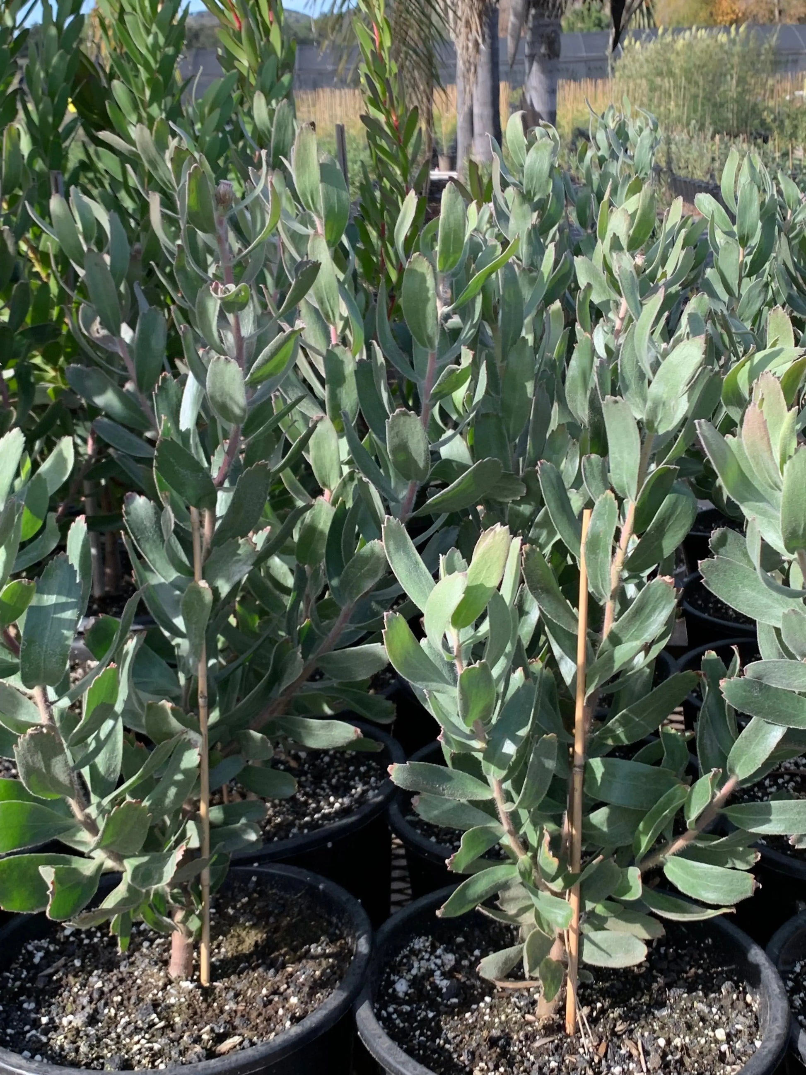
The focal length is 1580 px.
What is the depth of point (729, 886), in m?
0.898
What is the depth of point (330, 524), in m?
1.020
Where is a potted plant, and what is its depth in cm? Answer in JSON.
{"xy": [571, 713], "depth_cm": 99.9}
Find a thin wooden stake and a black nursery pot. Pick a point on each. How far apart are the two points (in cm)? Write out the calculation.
Thin wooden stake: at (578, 783), depth ≈ 92.7 cm
Black nursery pot: at (348, 843), depth ≈ 116.8 cm
Difference in the image plane ≈ 16.5 cm
Depth difference = 116.8 − 92.7 = 24.1 cm
Straight-line distance = √(difference in the image plane² + depth difference²) = √(16.5² + 24.1²) = 29.2 cm
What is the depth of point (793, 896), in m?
1.125
